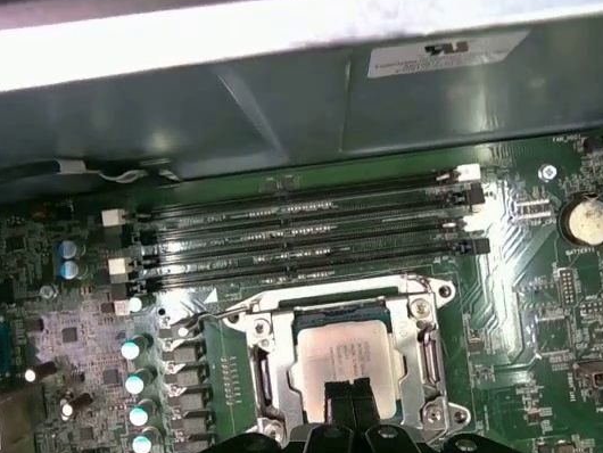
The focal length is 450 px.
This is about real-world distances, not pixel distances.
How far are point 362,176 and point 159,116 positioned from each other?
0.325ft

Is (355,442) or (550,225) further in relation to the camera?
(550,225)

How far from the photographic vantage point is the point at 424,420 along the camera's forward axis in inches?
7.54

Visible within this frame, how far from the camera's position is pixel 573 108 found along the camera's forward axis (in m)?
0.156

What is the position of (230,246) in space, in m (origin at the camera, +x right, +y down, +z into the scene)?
(-0.031, 0.009, 0.201)

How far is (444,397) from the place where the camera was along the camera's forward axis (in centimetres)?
19.1

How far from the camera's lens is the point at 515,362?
19.5 centimetres

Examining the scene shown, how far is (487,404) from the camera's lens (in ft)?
0.641

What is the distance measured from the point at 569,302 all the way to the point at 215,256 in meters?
0.158

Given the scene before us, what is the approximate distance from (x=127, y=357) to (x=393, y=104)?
0.503 feet

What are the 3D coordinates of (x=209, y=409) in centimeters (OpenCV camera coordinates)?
(-4.1, 8.1, 20.3)

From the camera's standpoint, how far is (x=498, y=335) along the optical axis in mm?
195

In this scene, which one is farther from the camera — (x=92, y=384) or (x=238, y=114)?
(x=92, y=384)

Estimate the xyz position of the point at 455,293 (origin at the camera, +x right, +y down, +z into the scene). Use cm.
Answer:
(6.8, 2.9, 19.6)

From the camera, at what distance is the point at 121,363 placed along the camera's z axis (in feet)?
0.673

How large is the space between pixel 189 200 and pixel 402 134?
96mm

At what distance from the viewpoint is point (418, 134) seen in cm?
17.3

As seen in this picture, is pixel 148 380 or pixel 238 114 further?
pixel 148 380

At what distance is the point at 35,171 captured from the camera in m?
0.154

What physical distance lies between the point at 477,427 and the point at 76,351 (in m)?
0.182

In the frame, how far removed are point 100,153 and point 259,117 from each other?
6.4 centimetres
